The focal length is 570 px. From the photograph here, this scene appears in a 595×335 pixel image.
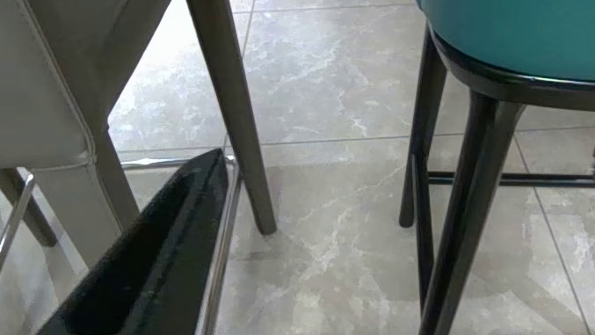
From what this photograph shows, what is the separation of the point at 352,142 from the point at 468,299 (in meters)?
0.426

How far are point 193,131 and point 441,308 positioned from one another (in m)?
0.812

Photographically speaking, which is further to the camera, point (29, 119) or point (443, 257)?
point (443, 257)

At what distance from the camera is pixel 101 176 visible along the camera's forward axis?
0.372m

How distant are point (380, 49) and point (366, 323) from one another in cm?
78.0

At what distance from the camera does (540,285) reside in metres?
0.850

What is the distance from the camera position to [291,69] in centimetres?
138.5

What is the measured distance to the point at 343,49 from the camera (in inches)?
56.10

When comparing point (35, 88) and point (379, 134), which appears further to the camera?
point (379, 134)

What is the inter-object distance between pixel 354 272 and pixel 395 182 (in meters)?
0.223

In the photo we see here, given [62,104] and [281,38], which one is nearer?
[62,104]

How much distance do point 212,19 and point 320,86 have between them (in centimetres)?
63.7

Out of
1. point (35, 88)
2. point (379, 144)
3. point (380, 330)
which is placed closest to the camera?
point (35, 88)

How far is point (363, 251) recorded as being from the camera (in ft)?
3.105

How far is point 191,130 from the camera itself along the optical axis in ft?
4.090

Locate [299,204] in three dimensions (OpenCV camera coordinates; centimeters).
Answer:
(0.6, 6.9, 104.6)

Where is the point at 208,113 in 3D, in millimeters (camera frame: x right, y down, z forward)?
(-189, -116, 1287)

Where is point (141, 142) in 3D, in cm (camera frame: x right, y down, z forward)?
(-31.9, -5.1, 123.3)

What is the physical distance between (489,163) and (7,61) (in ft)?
1.100

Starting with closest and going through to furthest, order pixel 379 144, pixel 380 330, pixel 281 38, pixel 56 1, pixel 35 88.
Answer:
1. pixel 35 88
2. pixel 56 1
3. pixel 380 330
4. pixel 379 144
5. pixel 281 38

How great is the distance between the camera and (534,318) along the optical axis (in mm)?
809

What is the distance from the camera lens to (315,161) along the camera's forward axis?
112.9 cm

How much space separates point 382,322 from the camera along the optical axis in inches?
33.15
